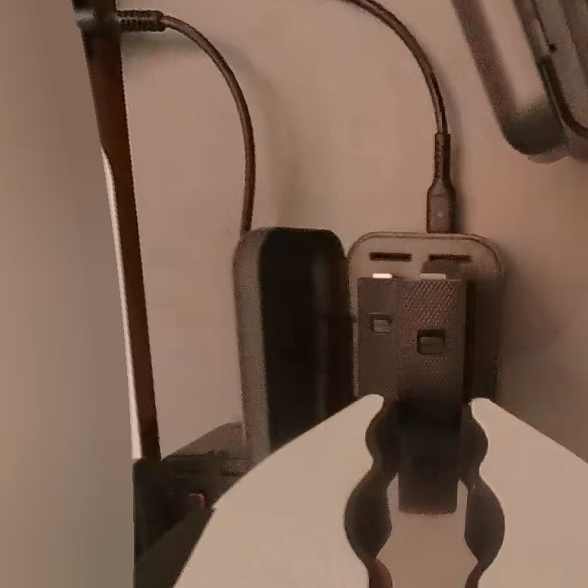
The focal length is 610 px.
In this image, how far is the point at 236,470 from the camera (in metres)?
0.208

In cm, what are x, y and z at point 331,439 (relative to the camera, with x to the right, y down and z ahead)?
(0.6, 2.6, 10.8)

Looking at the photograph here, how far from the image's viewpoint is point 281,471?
0.101m

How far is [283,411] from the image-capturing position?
0.563 feet

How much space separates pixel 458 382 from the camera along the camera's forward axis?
0.451 ft

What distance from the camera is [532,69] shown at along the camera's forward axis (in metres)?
0.134

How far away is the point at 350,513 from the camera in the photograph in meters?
0.088

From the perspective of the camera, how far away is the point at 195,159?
0.261 meters

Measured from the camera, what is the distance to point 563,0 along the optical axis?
18.5cm

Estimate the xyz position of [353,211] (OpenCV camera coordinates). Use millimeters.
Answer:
(23, -27, 241)

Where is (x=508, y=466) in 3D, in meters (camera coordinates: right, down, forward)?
(0.035, 0.029, 0.095)

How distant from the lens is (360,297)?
0.154 metres
